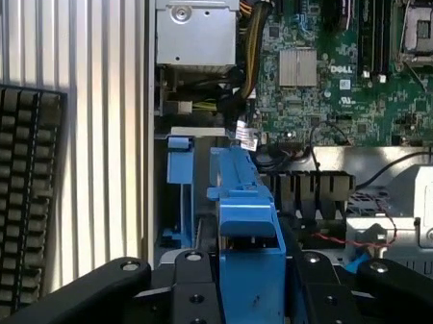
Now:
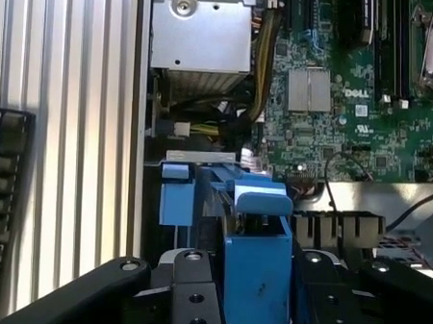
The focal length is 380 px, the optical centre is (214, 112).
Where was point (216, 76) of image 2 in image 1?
[210, 67]
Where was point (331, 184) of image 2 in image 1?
[316, 148]
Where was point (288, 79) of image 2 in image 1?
[279, 58]
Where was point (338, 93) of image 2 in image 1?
[324, 69]
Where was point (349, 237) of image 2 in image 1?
[324, 192]
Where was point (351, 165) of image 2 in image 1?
[335, 132]
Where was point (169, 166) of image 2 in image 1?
[174, 139]
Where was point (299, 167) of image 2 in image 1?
[289, 134]
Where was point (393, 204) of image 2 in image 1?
[369, 164]
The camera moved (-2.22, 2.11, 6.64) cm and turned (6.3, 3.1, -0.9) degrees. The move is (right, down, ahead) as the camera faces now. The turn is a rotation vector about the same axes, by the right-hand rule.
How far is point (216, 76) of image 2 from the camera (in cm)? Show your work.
Same point in image 1: (210, 67)
Lens distortion: small
Corrected for the turn = (210, 67) rotated by (-6.3, -3.1, 0.9) degrees = (190, 109)
Disparity in y = 109 - 76 = 33 px
Pixels from centre = 109 - 112 = -3 px
Depth = (focal length * move down - pixels from centre * move ahead) / disparity = (380 * 2.11 - (-3) * 6.64) / 33 = (801.8 - (-19.92)) / 33 = 821.72 / 33 = 24.9 cm
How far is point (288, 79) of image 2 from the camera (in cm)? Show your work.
Same point in image 1: (279, 58)
Lens distortion: small
Corrected for the turn = (279, 58) rotated by (-6.3, -3.1, 0.9) degrees = (258, 101)
Disparity in x = 258 - 288 = -30 px
Pixels from centre = 258 - 214 = 44 px
Depth = (focal length * move right - pixels from centre * move ahead) / disparity = (380 * (-2.22) - 44 * 6.64) / (-30) = (-843.6 - 292.16) / (-30) = -1135.76 / (-30) = 37.9 cm
